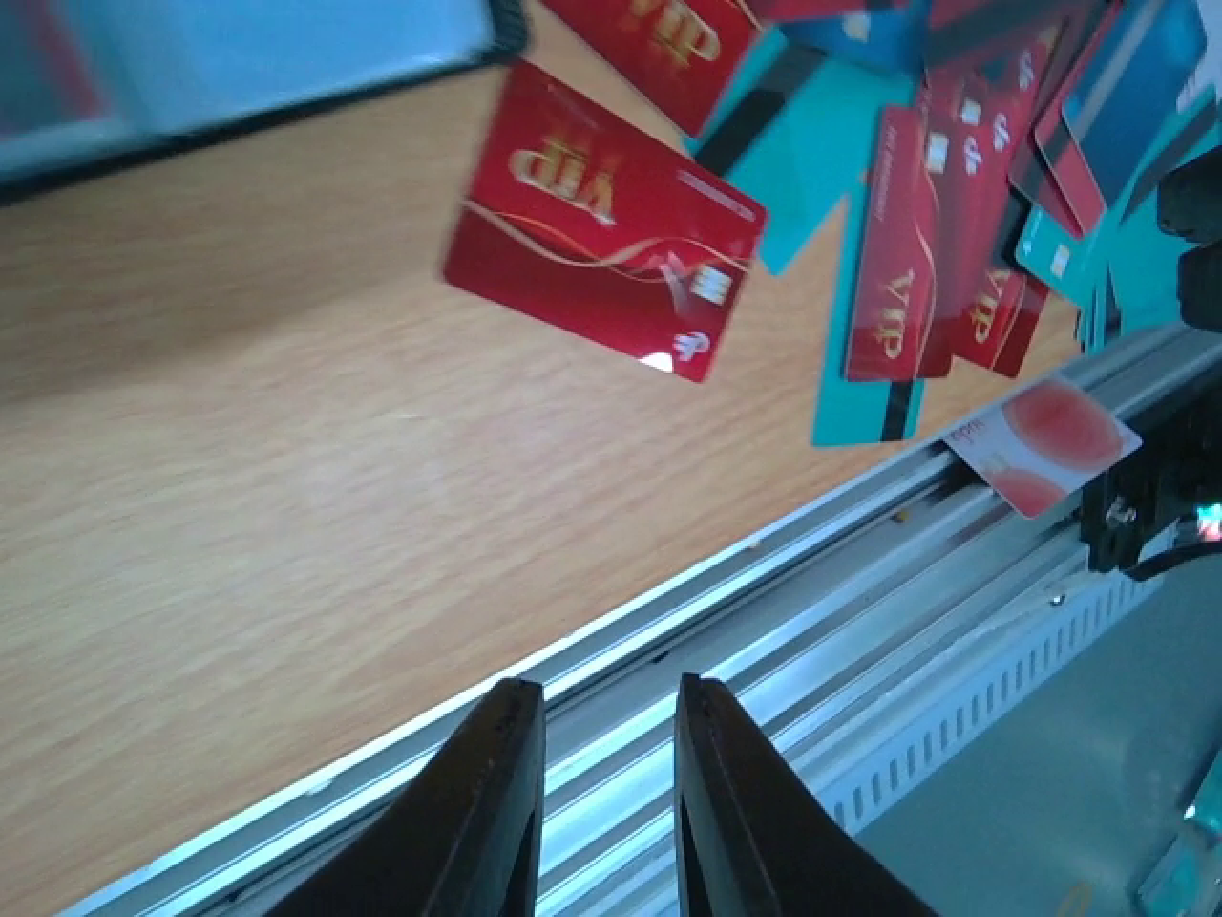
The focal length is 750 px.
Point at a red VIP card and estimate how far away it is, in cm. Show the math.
Location: (592, 230)
Edge pixels: (565, 328), (644, 133)
Size in pixels = sqrt((644 - 565)^2 + (328 - 133)^2) = 210 px
True size ≈ 5.3 cm
Distance = focal length * true size / size in pixels = 750 * 5.3 / 210 = 18.9 cm
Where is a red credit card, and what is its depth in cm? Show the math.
Location: (892, 300)
Edge pixels: (883, 379), (916, 110)
Size in pixels = sqrt((916 - 883)^2 + (379 - 110)^2) = 271 px
True size ≈ 8.5 cm
Distance = focal length * true size / size in pixels = 750 * 8.5 / 271 = 23.5 cm
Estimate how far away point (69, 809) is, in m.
0.164
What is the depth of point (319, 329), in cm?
16.2
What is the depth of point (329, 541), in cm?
17.7
